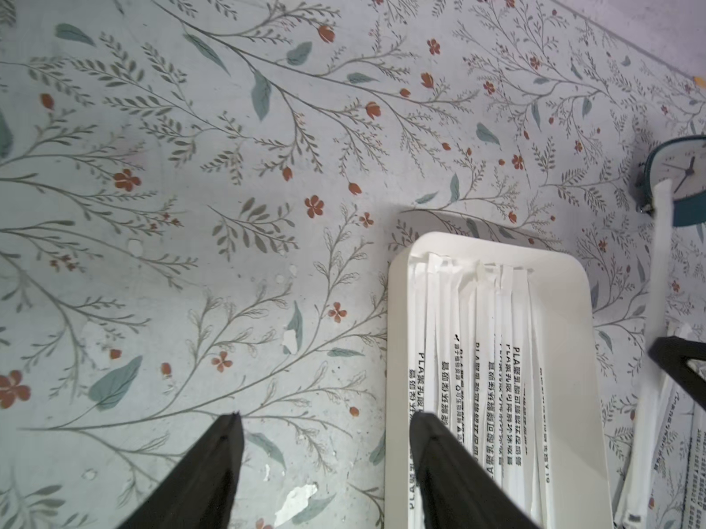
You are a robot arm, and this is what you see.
closer to camera: the surface at (219,359) or the surface at (469,99)?
Answer: The surface at (219,359)
quick check: the surface at (61,168) or the surface at (643,252) closer to cam?
Answer: The surface at (61,168)
Looking at this photo, would you say the surface at (463,128) is nearer to the camera than the surface at (159,299)? (yes/no)
Answer: No
Distance of the surface at (124,475) from the lens, in meters? No need to be exact.
Answer: 0.16 metres
I want to know how far the surface at (463,128) is from the surface at (643,252). I need it in meters. No need to be exact.
Answer: 0.28 metres
Between the surface at (159,299) and the surface at (61,168), how far is it, in meters? No need to be exact.
Answer: 0.09 metres
